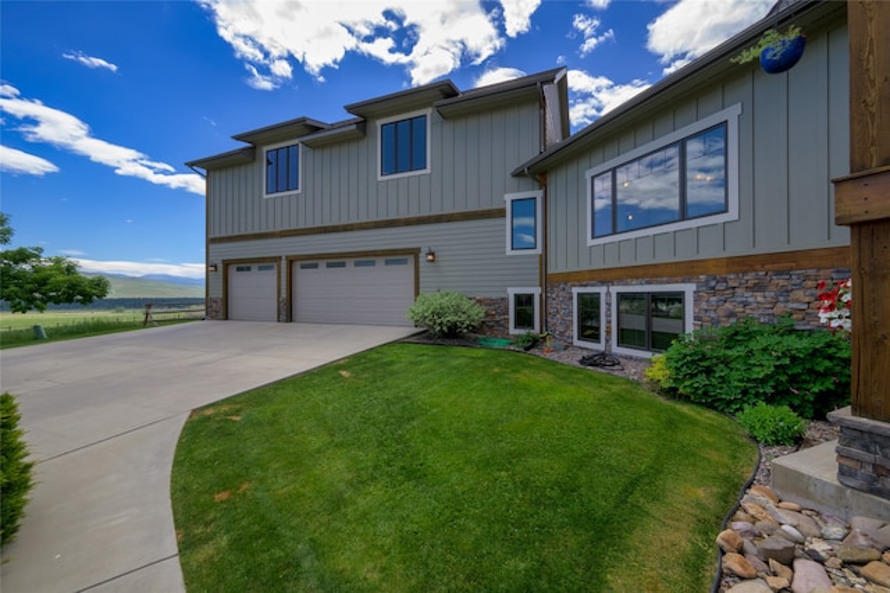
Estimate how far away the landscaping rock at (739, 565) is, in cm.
192.3
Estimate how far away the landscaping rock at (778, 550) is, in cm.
198.6
